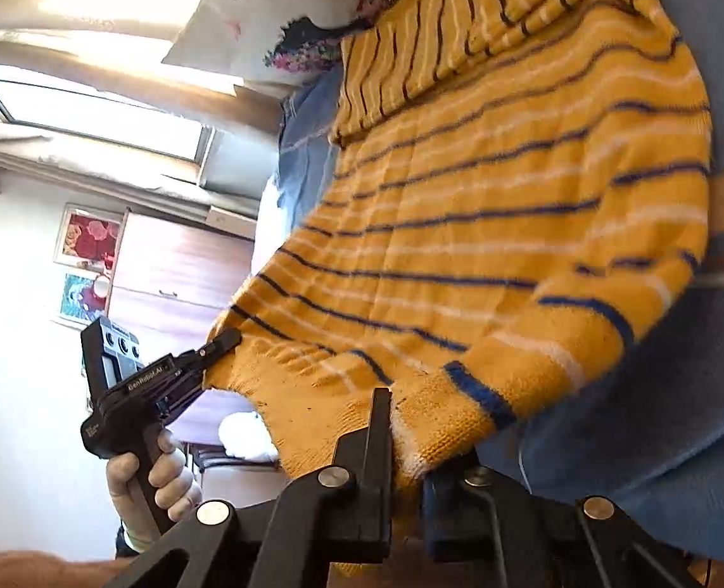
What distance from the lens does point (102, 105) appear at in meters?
1.35

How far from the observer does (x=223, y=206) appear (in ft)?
5.58

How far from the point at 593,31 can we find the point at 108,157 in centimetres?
194.2

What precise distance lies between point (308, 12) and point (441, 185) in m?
0.37

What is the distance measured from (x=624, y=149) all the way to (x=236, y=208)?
1.78m

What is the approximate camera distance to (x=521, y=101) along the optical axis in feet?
0.65

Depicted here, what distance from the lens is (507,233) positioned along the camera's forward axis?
0.19m

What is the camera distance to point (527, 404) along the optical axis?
0.09 m

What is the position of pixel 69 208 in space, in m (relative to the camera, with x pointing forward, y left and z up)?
(1.720, 1.682, 0.482)

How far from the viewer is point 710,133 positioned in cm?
9.6

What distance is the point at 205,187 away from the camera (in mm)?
1656

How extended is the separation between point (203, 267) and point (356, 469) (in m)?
2.00

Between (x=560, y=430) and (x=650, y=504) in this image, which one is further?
(x=560, y=430)

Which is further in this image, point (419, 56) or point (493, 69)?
point (419, 56)

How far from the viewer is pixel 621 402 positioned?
131 mm

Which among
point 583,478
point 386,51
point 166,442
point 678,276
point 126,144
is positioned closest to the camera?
point 678,276

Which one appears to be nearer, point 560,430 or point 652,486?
point 652,486

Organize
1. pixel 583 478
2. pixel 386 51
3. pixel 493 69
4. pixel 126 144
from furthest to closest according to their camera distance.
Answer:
pixel 126 144 > pixel 386 51 > pixel 493 69 > pixel 583 478

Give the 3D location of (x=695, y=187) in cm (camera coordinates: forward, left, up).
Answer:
(9.3, -11.4, 3.8)

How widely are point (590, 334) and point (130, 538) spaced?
0.36m

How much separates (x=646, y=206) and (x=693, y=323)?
5.1cm

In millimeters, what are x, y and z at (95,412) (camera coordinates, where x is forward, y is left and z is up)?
(243, 211, -91)

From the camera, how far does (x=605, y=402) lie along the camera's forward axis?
0.14 meters
